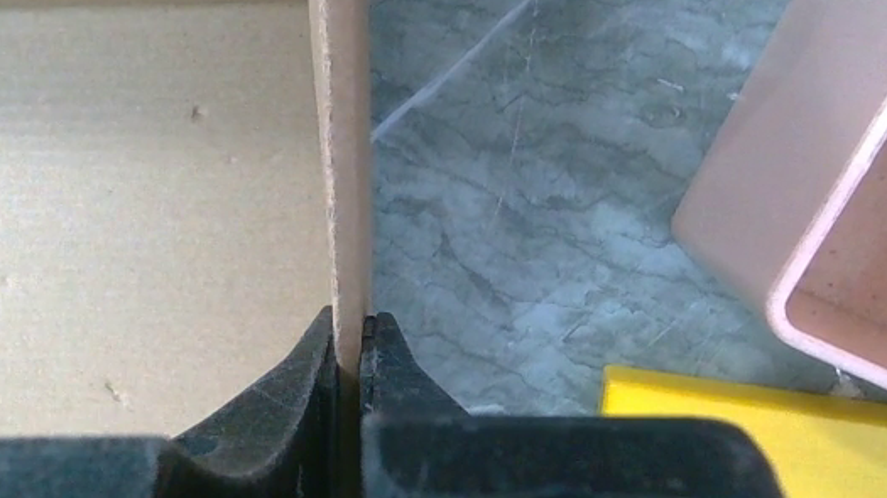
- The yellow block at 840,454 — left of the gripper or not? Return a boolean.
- False
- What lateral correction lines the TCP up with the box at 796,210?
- Just about 6.0 centimeters right.
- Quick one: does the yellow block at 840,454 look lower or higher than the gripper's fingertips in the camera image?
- In the camera image, the yellow block at 840,454 appears lower than the gripper's fingertips.
